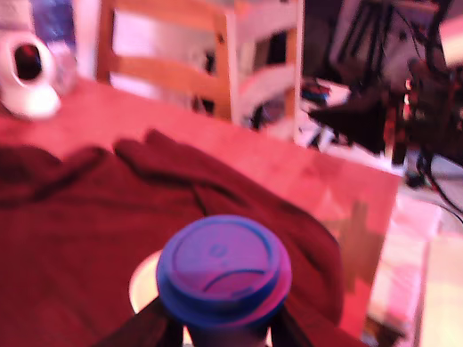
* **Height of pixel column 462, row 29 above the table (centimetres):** 22.5
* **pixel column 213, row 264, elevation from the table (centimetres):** 20.2
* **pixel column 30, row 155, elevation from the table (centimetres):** 3.8
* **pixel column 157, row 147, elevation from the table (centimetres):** 2.3
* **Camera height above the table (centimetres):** 26.4
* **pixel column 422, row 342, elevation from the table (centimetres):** 0.0
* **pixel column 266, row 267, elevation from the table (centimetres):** 20.4
